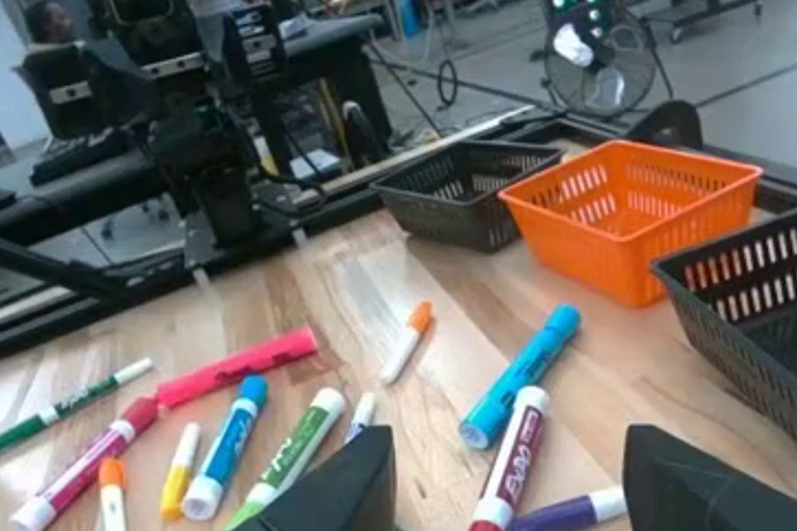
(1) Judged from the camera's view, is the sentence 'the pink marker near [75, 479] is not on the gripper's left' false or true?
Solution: false
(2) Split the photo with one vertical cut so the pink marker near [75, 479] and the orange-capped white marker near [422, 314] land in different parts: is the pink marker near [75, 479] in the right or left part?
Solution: left
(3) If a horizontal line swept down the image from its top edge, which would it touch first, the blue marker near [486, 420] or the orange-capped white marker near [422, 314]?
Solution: the orange-capped white marker
